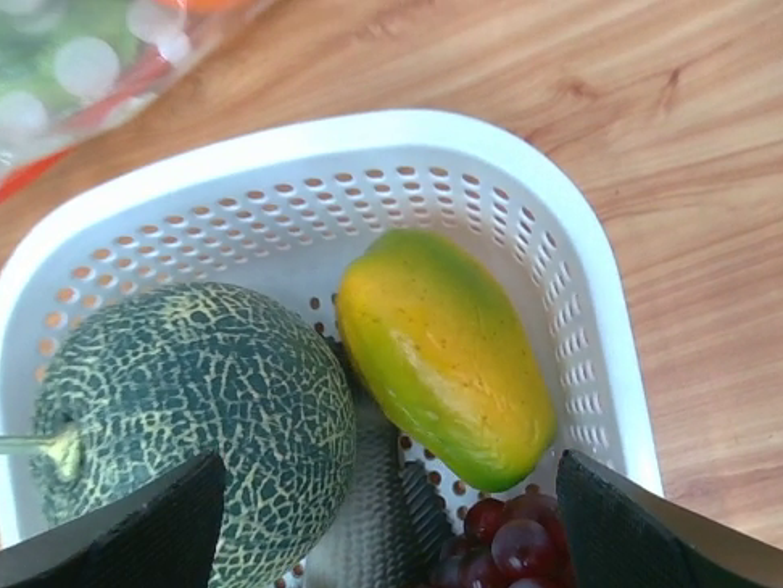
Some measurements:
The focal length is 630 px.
If crop_x is updated from the bumpy grey-green ball's center x to the yellow-green fake fruit seen at (432, 332)'s center x, does the crop move toward the left or right? Answer in JSON. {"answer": "right"}
When pixel columns are numbered from the right, which object has the smaller column index, the bumpy grey-green ball or the yellow-green fake fruit seen at (432, 332)? Answer in JSON. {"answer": "the yellow-green fake fruit"}
